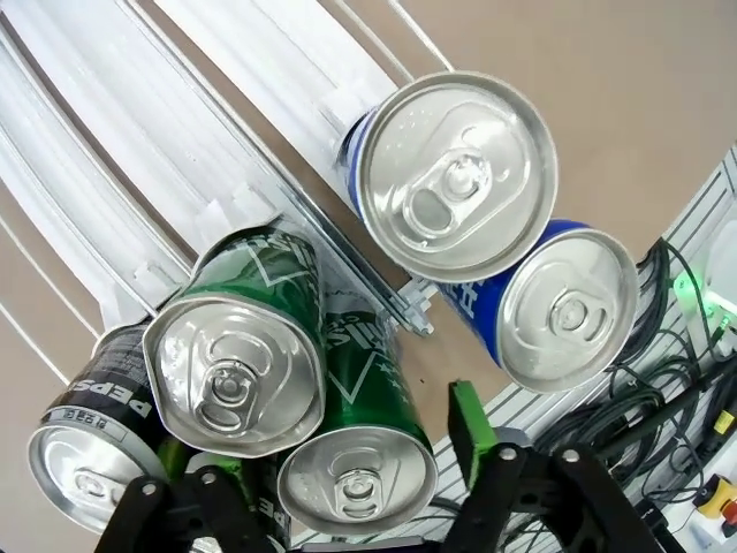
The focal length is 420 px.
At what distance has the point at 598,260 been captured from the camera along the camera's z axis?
0.107 m

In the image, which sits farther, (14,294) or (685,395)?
(685,395)

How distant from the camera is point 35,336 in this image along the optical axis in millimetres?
230

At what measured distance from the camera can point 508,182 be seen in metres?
0.095

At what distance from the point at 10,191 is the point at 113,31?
0.124 m

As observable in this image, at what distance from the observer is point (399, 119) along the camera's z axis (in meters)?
0.091

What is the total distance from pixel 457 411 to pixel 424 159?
0.090 m

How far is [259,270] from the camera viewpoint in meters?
0.122

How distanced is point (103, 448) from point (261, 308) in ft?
0.235

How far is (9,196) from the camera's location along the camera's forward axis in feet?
0.652

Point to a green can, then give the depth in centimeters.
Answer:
(359, 490), 12.0 centimeters

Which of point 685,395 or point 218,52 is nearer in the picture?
point 218,52

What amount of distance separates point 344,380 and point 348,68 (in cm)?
16.2

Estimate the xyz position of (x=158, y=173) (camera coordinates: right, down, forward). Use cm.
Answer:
(-11.6, -6.0, 20.8)

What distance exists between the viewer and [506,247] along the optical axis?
0.100 m

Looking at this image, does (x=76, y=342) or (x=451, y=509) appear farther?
(x=451, y=509)

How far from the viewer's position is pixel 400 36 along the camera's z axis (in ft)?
0.676

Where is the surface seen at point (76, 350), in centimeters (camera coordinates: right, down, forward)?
(-20.1, 4.8, 23.8)
